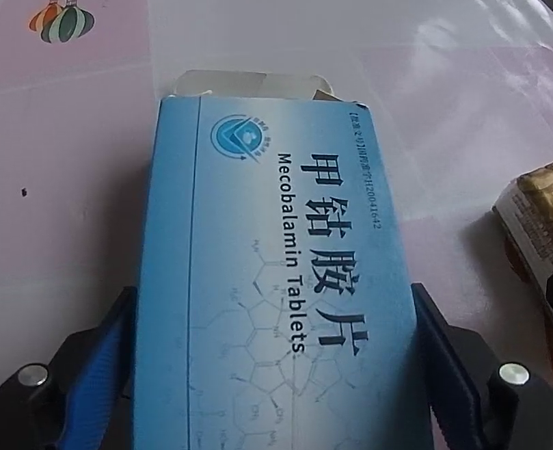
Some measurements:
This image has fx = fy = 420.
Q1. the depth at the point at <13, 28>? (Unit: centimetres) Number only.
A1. 18.9

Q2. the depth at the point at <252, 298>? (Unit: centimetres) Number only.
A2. 10.1

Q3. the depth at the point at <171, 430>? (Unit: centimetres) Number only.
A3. 8.3

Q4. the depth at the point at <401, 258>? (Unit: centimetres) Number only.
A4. 11.2

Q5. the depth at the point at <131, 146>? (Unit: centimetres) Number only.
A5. 15.9

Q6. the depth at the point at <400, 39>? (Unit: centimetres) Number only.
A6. 21.1

